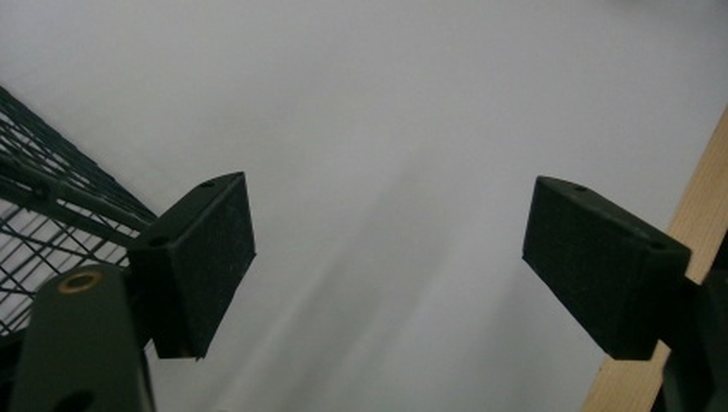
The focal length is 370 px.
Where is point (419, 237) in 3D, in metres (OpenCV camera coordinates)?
(0.024, 0.013, 0.160)

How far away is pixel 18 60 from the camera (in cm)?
18.4

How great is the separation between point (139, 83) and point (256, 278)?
0.379ft

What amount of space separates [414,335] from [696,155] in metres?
0.159

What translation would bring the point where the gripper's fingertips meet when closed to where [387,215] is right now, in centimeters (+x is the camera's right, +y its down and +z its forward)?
(0.0, 0.2, 5.2)

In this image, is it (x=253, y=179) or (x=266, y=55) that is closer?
(x=253, y=179)

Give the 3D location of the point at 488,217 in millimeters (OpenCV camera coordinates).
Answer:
(54, 5, 163)

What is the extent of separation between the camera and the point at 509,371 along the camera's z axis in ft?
0.466

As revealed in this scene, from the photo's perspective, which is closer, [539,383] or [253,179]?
[539,383]

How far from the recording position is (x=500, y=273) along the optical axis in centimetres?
15.5

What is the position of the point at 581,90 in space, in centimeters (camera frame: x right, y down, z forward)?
(10.9, -5.8, 18.6)

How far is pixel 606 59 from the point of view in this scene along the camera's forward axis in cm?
19.3

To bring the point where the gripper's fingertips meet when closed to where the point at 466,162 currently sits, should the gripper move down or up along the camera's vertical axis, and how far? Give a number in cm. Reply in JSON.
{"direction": "up", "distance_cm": 2.2}

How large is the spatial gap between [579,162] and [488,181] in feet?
0.148

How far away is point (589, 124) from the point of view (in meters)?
0.179

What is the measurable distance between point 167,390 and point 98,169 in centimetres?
10.1

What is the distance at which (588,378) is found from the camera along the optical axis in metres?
0.141

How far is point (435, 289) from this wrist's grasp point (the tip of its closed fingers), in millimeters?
55

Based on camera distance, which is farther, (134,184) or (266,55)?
(266,55)

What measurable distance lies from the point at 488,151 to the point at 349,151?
6.5 cm

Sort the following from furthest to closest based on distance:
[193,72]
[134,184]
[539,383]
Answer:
1. [193,72]
2. [134,184]
3. [539,383]

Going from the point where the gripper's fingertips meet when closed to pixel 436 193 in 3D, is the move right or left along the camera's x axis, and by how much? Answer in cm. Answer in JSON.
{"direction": "right", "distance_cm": 2.3}

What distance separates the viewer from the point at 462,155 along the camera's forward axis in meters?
0.172

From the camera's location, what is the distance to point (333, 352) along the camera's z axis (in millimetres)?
145

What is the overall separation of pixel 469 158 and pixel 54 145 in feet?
0.609

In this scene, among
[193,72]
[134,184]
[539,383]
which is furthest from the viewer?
[193,72]

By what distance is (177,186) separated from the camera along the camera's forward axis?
6.51 inches
